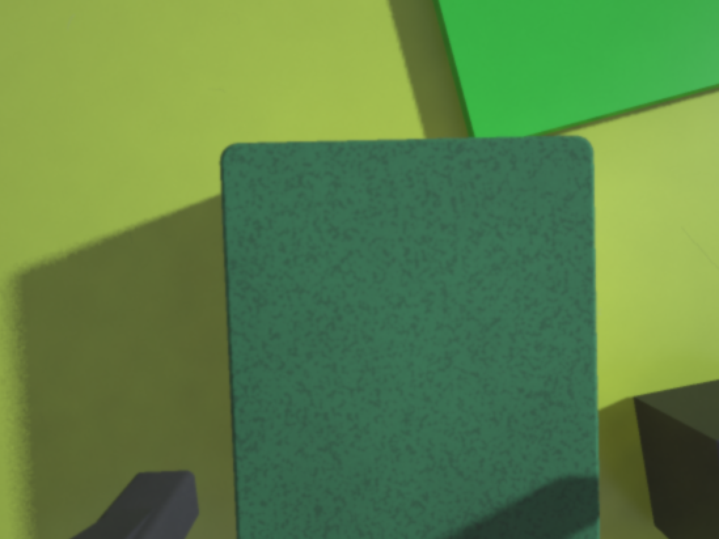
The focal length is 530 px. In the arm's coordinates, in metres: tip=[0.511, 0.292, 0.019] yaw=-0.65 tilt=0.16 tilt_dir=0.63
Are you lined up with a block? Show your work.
Block: pixel (696, 472)
Spot straight below the gripper: (450, 456)
Offset right in the image ≈ 0.058 m
Offset up in the image ≈ -0.012 m
Image right, in the arm's axes = (cos(yaw), sin(yaw)) = (cos(-0.65), sin(-0.65)) = (0.796, -0.605)
Image up, in the arm's axes = (-sin(yaw), cos(yaw)) = (0.605, 0.796)
Move = offset right × image right + offset up × image up = 0.058 × (0.796, -0.605) + (-0.012) × (0.605, 0.796) = (0.039, -0.045) m
Goal = tip + move = (0.511, 0.292) + (0.039, -0.045) = (0.550, 0.247) m
Distance to move = √(0.039² + (-0.045)²) = 0.060 m
Lined up (within 0.02 m)? 0.060 ≥ 0.02, so no
